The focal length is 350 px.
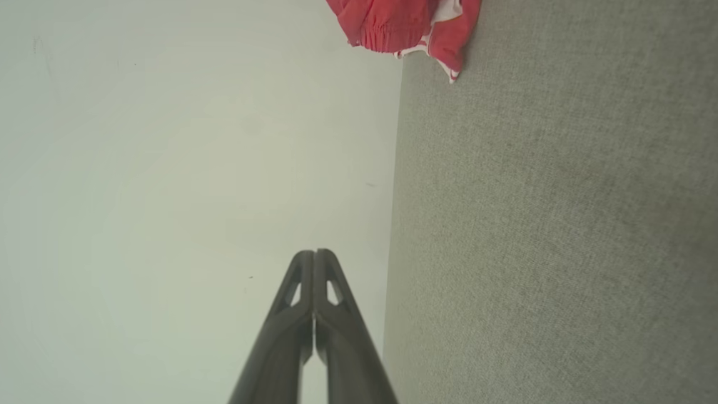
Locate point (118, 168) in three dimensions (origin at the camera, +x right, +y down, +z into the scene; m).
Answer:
(-0.348, -0.050, 0.487)

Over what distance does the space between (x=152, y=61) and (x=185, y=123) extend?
0.088 metres

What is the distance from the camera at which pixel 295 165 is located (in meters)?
0.532

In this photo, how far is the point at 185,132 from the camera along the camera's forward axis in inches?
19.45

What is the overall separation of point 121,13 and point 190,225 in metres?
0.292

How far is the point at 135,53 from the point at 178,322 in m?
0.411

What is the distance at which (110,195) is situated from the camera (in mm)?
491

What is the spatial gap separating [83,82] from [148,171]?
0.139m

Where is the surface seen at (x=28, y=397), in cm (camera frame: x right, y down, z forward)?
(-59.1, 34.6, 52.0)

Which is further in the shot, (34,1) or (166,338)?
(166,338)

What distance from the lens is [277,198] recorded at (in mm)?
540

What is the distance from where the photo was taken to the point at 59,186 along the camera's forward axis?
475 millimetres

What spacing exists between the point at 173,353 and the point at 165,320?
68mm

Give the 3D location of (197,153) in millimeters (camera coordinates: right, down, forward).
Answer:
(-233, -70, 502)

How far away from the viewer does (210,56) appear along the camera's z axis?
0.487 m

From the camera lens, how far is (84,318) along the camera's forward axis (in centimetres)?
51.7

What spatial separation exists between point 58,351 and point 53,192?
279 millimetres

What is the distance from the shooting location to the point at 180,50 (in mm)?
479

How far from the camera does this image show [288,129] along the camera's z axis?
0.520 m
